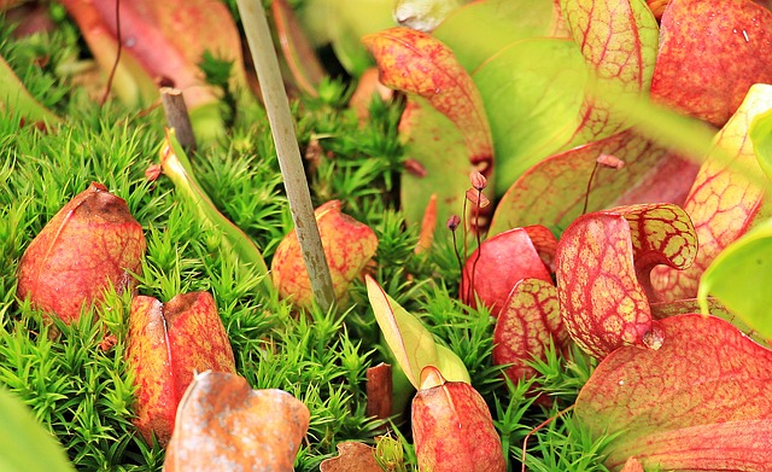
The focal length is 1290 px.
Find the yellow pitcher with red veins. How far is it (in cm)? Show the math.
Location: (338, 255)
Edge pixels: (276, 289), (366, 225)
Span in pixels = √((366 − 276)² + (289 − 225)²) = 110 px
Physical span ≈ 3.4 cm
Distance = focal length × physical span ÷ span in pixels = 1290 × 3.4 ÷ 110 = 39.9 cm
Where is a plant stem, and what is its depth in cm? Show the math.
Location: (177, 116)
Edge pixels: (167, 87), (191, 150)
Span in pixels = √((191 − 167)² + (150 − 87)²) = 67 px
Physical span ≈ 2.3 cm
Distance = focal length × physical span ÷ span in pixels = 1290 × 2.3 ÷ 67 = 44.3 cm
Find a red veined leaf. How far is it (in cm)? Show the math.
Location: (572, 180)
Edge pixels: (492, 221), (664, 149)
Span in pixels = √((664 − 492)² + (221 − 149)²) = 186 px
Physical span ≈ 6.2 cm
Distance = focal length × physical span ÷ span in pixels = 1290 × 6.2 ÷ 186 = 43.0 cm
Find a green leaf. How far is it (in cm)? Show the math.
Location: (210, 211)
Edge pixels: (163, 146), (274, 292)
Span in pixels = √((274 − 163)² + (292 − 146)²) = 183 px
Physical span ≈ 5.8 cm
Distance = focal length × physical span ÷ span in pixels = 1290 × 5.8 ÷ 183 = 40.9 cm
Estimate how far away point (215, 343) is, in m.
0.372
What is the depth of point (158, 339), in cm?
36.1
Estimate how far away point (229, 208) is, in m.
0.426
